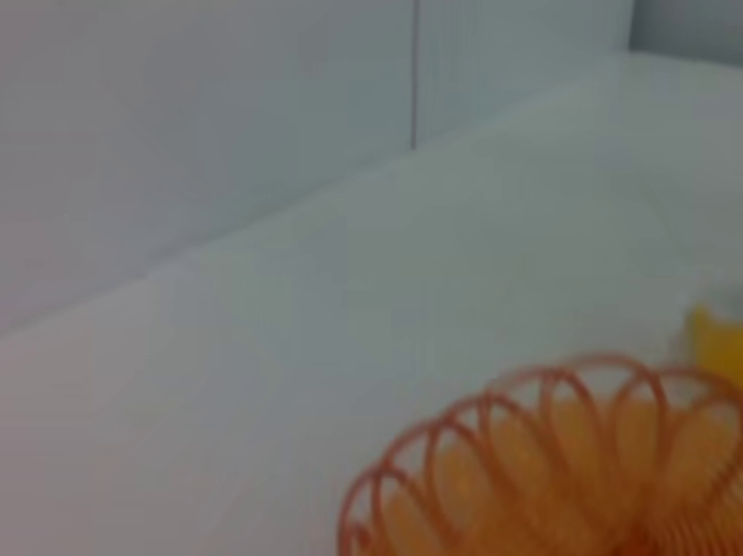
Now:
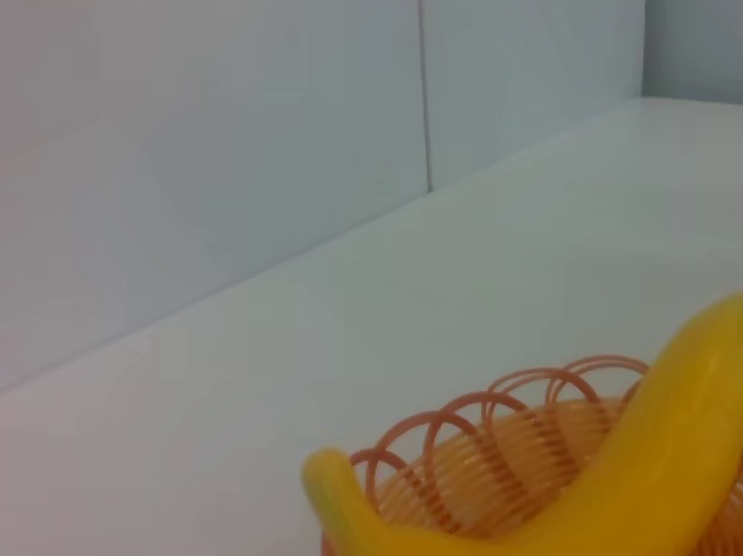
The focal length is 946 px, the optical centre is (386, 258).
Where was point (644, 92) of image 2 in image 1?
[631, 46]
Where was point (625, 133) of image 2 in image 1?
[610, 92]
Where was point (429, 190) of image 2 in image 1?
[412, 147]
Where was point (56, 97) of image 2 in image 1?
[32, 44]
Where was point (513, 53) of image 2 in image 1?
[504, 6]
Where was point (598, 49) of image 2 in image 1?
[589, 3]
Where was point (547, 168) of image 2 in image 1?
[532, 128]
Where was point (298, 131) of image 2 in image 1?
[283, 84]
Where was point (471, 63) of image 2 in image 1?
[462, 15]
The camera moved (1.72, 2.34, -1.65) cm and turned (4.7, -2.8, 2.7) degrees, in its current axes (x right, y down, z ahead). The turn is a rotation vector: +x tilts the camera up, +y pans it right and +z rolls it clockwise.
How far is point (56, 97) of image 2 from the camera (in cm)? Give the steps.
Match in image 1: (32, 44)
Lens distortion: small
Corrected for the turn = (32, 44) rotated by (-4.7, 2.8, -2.7) degrees = (81, 142)
Shift in y = 142 - 97 = 45 px
Pixels from centre = 142 - 258 = -116 px
Depth = (focal length * move down - pixels from centre * move ahead) / shift = (946 * 2.34 - (-116) * (-1.65)) / 45 = (2213.64 - 191.4) / 45 = 2022.24 / 45 = 44.9 cm
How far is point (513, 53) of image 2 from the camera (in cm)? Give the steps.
Match in image 1: (504, 6)
Lens distortion: small
Corrected for the turn = (504, 6) rotated by (-4.7, 2.8, -2.7) degrees = (539, 80)
Shift in y = 80 - 53 = 27 px
Pixels from centre = 80 - 258 = -178 px
Depth = (focal length * move down - pixels from centre * move ahead) / shift = (946 * 2.34 - (-178) * (-1.65)) / 27 = (2213.64 - 293.7) / 27 = 1919.94 / 27 = 71.1 cm
